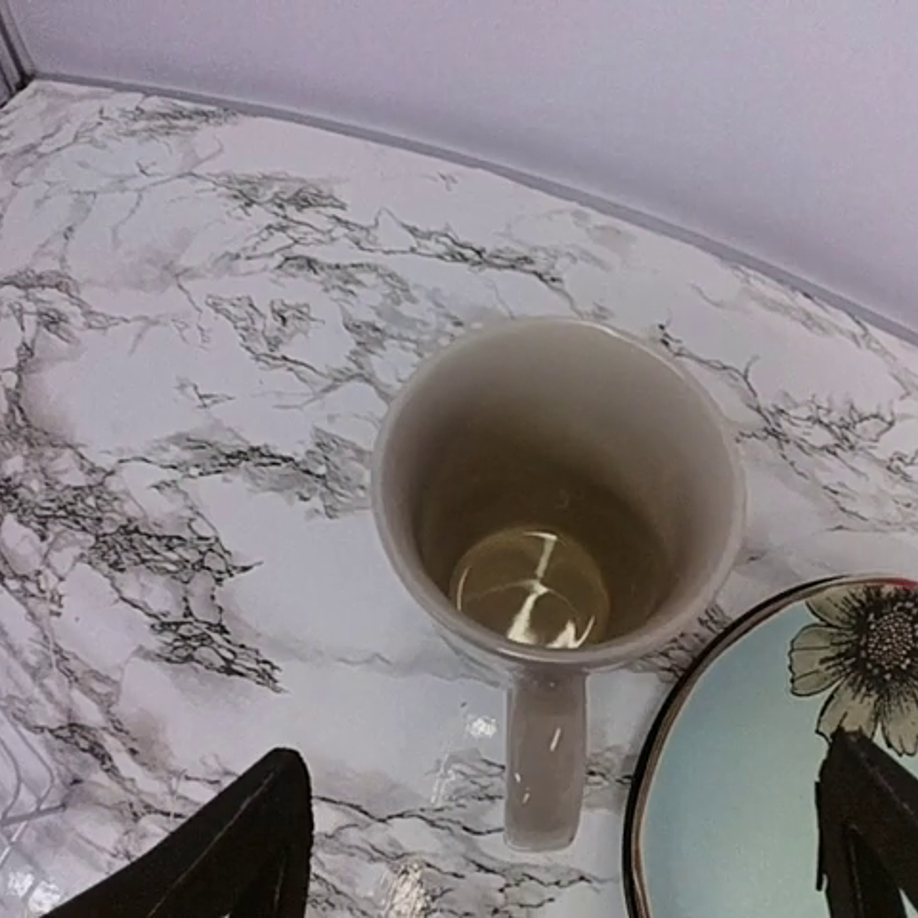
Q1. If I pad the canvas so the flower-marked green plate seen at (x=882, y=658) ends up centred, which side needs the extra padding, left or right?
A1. right

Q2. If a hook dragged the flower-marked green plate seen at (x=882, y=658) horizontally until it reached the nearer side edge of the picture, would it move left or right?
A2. right

